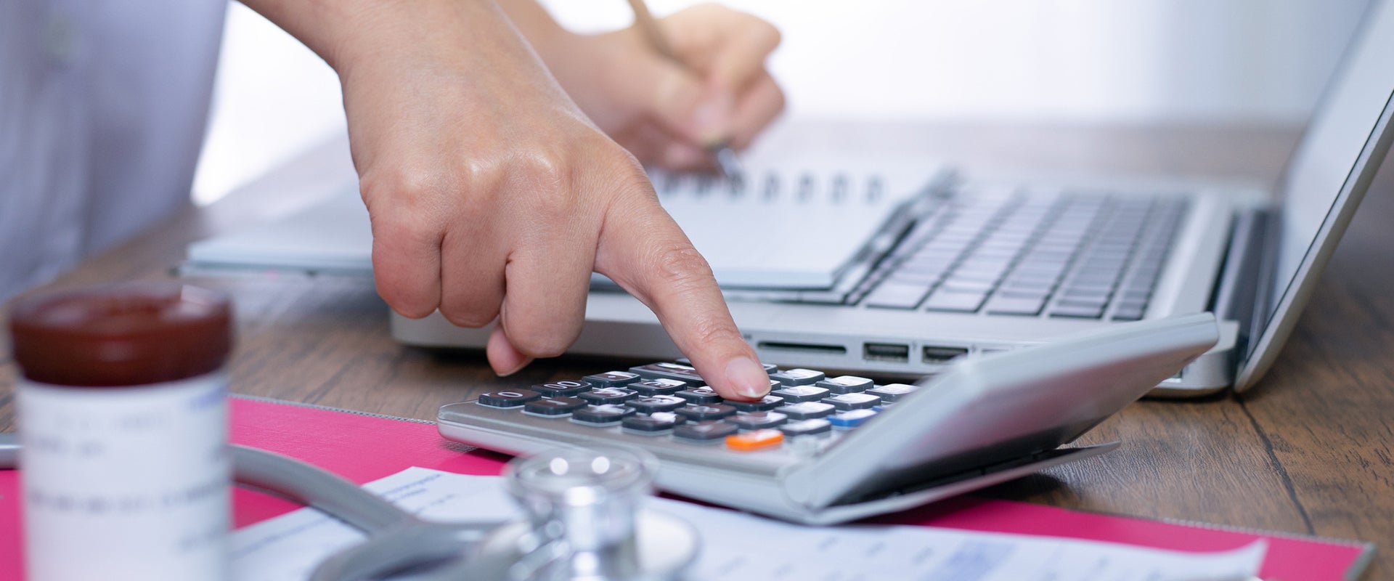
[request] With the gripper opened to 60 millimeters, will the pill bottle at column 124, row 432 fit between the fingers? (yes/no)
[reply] yes
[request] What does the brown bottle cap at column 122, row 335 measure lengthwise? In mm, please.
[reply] approx. 38 millimeters
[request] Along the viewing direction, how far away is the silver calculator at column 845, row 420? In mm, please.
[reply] approx. 397 millimeters
